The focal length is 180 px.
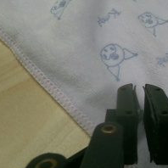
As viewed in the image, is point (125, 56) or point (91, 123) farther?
point (125, 56)

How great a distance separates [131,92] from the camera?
0.090 m

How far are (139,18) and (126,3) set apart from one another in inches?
0.84

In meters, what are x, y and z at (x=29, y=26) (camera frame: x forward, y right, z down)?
(0.128, -0.034, -0.037)

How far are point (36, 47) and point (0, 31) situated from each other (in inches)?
0.95

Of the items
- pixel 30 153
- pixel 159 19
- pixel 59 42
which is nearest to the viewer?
pixel 30 153

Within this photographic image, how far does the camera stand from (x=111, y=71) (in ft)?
0.367

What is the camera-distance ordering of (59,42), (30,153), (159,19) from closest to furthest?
(30,153) < (59,42) < (159,19)

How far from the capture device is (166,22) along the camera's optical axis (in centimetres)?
15.2

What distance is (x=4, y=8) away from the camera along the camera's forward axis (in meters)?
0.135

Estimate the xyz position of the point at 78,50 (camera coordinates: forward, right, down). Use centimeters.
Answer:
(11.8, -0.3, -2.1)

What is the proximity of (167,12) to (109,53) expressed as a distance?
0.273 ft

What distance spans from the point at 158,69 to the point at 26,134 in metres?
0.088

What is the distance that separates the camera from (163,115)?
7.0cm

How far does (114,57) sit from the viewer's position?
120mm

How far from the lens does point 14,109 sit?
0.111 metres

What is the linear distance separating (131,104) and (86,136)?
0.090ft

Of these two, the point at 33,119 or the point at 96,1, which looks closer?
the point at 33,119

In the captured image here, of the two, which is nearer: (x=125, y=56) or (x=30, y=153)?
(x=30, y=153)

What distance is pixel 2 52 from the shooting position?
130 mm

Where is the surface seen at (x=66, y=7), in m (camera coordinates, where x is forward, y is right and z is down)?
(0.142, -0.012, -0.057)

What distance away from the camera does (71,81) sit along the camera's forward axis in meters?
0.103

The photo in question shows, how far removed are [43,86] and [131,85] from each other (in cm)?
4.8
